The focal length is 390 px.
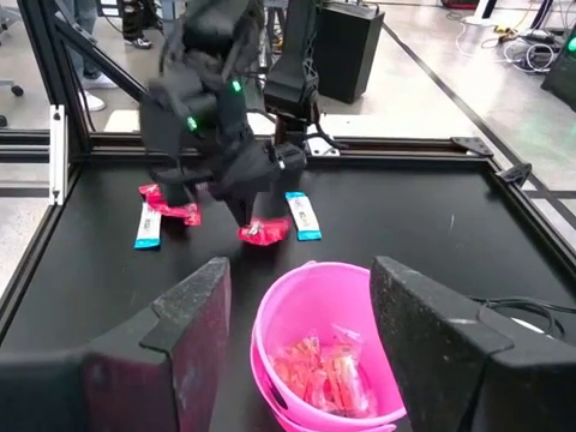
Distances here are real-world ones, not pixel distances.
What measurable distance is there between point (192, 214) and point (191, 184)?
100 millimetres

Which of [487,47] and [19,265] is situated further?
[487,47]

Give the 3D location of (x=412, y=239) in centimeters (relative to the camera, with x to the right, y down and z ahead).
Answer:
(18.0, 3.4, 58.1)

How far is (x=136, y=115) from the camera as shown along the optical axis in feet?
2.563

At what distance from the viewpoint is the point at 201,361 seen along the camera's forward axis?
0.078m

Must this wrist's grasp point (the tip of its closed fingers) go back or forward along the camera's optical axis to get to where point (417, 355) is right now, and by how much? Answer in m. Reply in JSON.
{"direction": "back", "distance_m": 0.027}

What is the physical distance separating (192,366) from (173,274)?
43.7 cm

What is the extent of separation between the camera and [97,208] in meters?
0.563

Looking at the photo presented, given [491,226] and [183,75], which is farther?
[491,226]

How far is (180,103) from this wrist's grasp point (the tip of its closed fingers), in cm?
29.8

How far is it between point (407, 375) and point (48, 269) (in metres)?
0.508

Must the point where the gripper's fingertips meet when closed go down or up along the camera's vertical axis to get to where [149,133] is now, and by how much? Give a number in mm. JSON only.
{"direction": "up", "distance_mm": 101}

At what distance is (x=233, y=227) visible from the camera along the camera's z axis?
56.2 centimetres

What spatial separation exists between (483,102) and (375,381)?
312.3 centimetres

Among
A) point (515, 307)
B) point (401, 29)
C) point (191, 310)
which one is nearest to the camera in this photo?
point (191, 310)

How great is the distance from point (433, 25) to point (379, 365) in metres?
4.741

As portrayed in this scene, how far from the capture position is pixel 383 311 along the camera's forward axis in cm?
9.8

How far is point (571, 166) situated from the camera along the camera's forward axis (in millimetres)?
2441

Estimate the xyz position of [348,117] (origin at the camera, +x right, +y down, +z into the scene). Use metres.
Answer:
(0.128, -0.212, 0.842)

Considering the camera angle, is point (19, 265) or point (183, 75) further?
point (19, 265)

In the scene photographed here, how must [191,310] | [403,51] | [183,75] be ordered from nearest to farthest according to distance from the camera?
[191,310]
[183,75]
[403,51]

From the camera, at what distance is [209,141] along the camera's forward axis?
418 mm

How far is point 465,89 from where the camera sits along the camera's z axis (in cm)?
314.1

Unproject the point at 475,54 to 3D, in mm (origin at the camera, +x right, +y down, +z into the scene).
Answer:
(1769, -1526, 3770)

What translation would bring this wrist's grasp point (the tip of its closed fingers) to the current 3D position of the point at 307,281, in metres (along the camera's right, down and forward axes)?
(0.015, 0.045, 0.268)

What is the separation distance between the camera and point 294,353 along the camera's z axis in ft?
1.266

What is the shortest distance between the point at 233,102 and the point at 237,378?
28.8 centimetres
